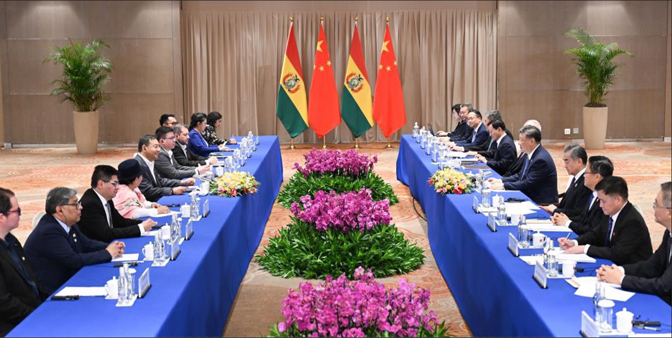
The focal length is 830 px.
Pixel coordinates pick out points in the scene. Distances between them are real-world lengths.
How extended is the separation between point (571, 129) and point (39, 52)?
10365 mm

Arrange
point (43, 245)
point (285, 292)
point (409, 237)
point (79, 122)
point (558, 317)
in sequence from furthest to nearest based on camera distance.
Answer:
point (79, 122) > point (409, 237) > point (285, 292) > point (43, 245) > point (558, 317)

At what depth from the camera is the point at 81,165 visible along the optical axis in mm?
13789

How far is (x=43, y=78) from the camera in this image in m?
16.0

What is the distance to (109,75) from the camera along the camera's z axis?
52.0ft

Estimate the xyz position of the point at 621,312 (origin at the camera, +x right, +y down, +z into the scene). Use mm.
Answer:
(1221, 614, 3561)

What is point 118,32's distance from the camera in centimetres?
1581

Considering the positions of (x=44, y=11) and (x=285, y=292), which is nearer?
(x=285, y=292)

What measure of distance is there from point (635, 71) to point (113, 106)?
10.1 meters

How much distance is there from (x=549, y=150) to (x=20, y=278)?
11.9 m

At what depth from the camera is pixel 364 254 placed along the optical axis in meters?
6.88

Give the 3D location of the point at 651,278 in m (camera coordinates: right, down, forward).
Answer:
(1.61, 0.56, 4.26)

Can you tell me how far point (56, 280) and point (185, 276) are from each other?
875 mm

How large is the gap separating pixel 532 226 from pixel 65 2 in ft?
40.8

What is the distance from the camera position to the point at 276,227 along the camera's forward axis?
893 centimetres

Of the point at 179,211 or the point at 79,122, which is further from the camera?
the point at 79,122

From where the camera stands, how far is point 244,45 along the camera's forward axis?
1595 cm

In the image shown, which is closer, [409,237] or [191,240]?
[191,240]

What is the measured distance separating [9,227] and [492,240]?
9.47ft

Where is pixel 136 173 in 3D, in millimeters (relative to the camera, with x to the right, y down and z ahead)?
(-1509, 34, 6301)

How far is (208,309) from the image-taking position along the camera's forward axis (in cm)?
491

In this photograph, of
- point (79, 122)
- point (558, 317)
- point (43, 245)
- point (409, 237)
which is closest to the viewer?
point (558, 317)

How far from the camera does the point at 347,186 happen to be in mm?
9875
